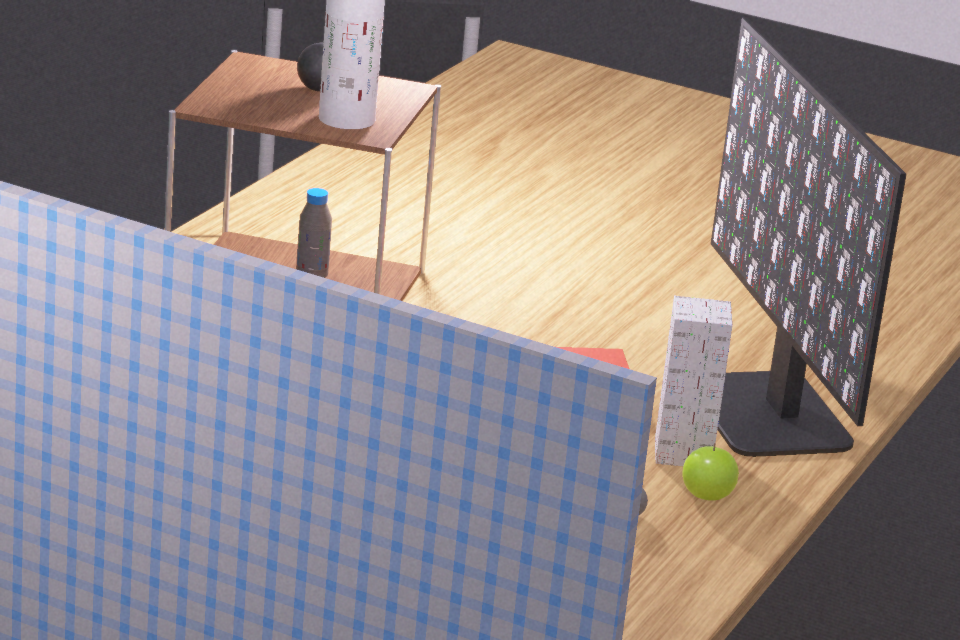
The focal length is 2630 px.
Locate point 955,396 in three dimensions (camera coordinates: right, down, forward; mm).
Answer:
(1016, 163, 5620)

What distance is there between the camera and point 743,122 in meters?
3.522

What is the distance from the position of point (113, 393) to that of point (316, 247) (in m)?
0.937

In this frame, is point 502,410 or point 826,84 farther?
point 826,84

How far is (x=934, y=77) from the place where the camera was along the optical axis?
746.9 centimetres

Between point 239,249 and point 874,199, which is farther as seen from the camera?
point 239,249

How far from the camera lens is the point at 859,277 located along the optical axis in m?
3.171

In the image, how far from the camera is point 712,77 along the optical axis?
23.954 ft

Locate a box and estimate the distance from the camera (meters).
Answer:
[692,378], 3.277 meters

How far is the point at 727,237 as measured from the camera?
11.786ft

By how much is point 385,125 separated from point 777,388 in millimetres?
628

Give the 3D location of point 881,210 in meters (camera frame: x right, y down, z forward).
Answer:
(0.474, -0.129, 3.104)

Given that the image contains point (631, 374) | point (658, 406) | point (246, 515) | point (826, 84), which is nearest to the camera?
point (631, 374)

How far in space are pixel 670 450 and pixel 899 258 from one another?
32.50 inches

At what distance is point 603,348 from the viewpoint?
3529 mm

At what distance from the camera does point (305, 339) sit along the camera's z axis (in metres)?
2.650

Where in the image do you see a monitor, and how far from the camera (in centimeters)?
(802,251), 334.0 centimeters

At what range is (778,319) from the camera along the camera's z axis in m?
3.424

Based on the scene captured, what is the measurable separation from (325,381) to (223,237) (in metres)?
1.198
